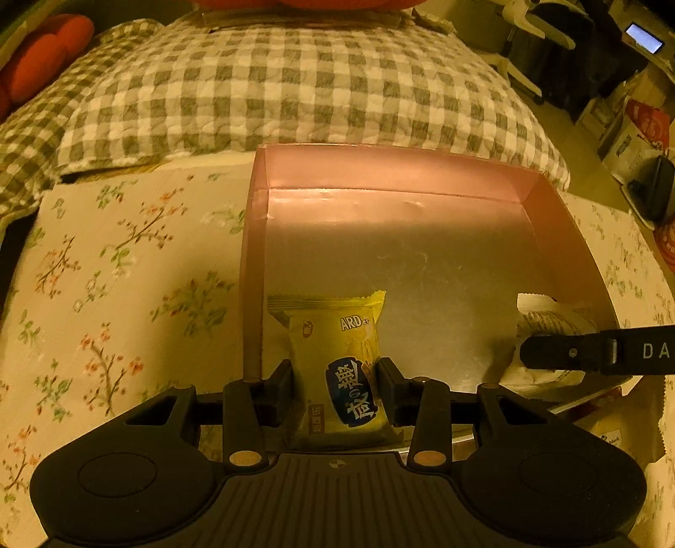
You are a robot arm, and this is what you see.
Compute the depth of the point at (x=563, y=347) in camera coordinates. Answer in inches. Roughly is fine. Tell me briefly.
The point at (x=563, y=347) sits about 6 inches away.
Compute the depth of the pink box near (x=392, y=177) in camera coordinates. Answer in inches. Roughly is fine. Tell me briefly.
The pink box near (x=392, y=177) sits about 9 inches away.
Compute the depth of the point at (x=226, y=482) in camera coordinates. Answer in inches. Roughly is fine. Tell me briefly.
The point at (x=226, y=482) sits about 2 inches away.
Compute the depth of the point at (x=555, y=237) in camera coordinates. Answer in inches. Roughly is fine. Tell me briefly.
The point at (x=555, y=237) sits about 9 inches away.
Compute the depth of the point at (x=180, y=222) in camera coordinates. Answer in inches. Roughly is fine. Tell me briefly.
The point at (x=180, y=222) sits about 8 inches away.
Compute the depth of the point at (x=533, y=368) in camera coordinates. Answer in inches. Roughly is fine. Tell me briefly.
The point at (x=533, y=368) sits about 6 inches away.
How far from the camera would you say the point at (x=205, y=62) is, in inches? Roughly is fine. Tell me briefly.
Estimated at 8 inches.
